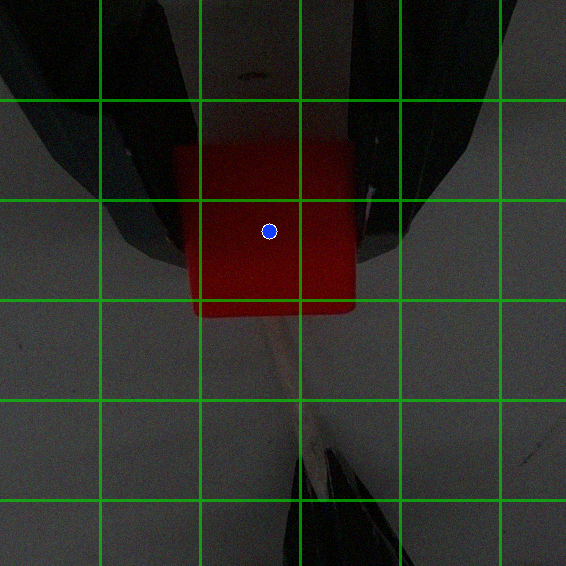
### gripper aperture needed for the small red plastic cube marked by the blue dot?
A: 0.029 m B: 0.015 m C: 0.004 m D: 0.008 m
A

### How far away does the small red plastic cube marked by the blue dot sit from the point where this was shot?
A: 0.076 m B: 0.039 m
A

